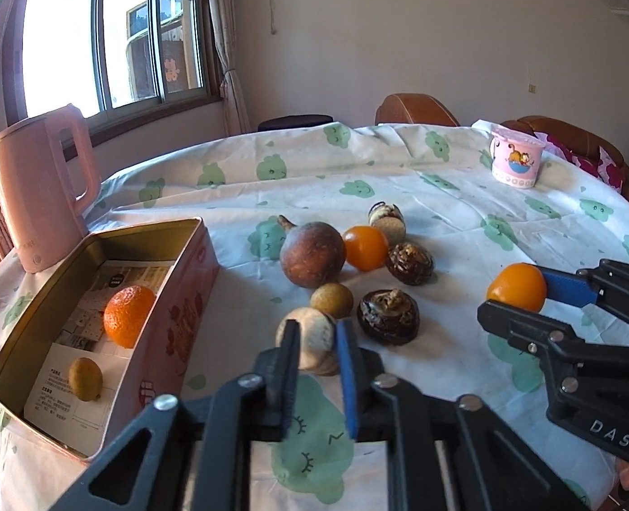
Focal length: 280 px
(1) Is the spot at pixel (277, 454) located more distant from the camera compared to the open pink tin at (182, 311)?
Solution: no
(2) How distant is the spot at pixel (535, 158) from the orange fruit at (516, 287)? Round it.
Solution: 38cm
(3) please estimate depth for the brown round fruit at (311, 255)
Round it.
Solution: 18cm
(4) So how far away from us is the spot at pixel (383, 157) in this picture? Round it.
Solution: 40cm
